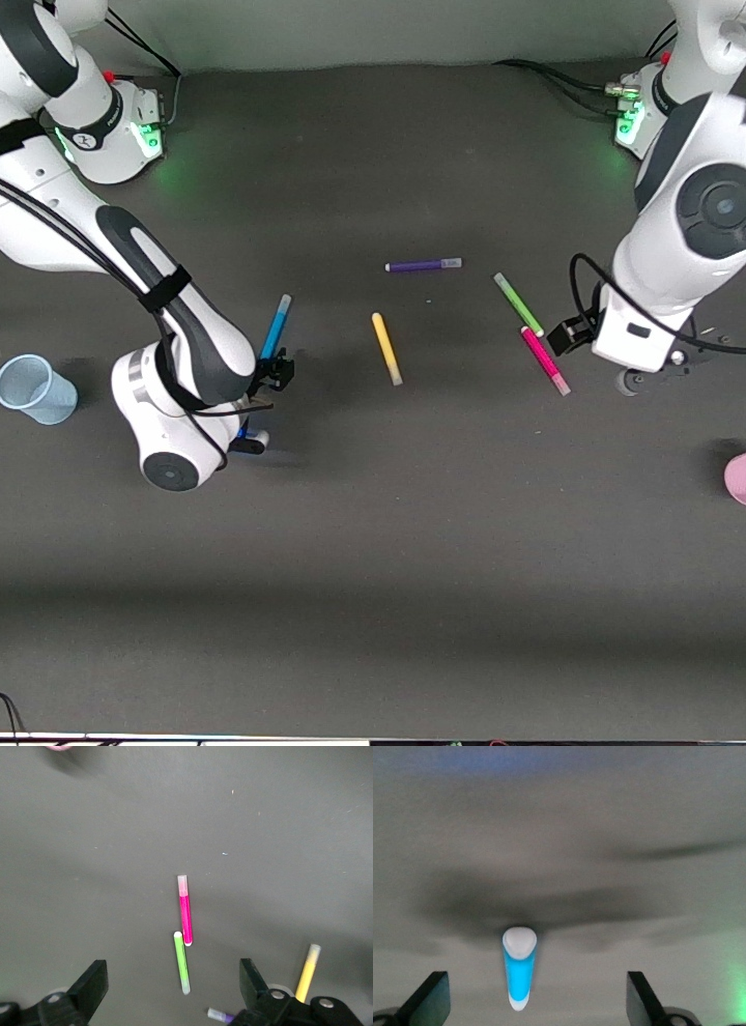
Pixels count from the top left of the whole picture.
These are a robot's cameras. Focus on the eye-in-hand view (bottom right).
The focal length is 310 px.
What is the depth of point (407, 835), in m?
0.086
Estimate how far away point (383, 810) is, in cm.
7.8
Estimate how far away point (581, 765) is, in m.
0.068
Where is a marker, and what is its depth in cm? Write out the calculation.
Location: (519, 965)
Endpoints: (505, 969), (533, 969)
Apparent size = 533 - 505 = 28 px
Physical size ≈ 1.4 cm
Distance = focal length * physical size / apparent size = 310 * 1.4 / 28 = 15.5 cm
